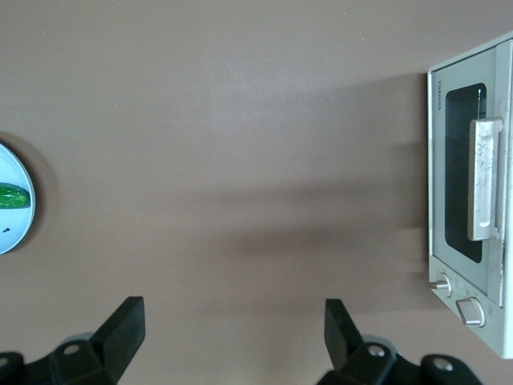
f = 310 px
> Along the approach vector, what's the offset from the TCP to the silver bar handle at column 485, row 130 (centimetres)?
18.3 cm
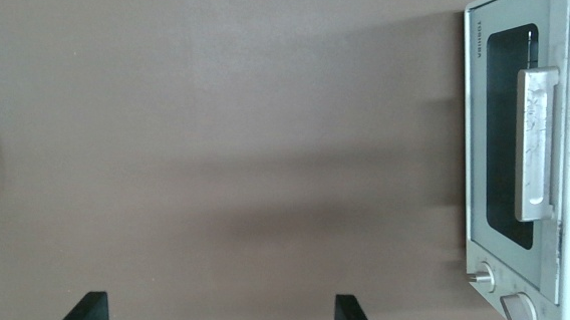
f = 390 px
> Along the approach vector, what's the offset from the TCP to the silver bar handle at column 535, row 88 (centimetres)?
18.1 cm
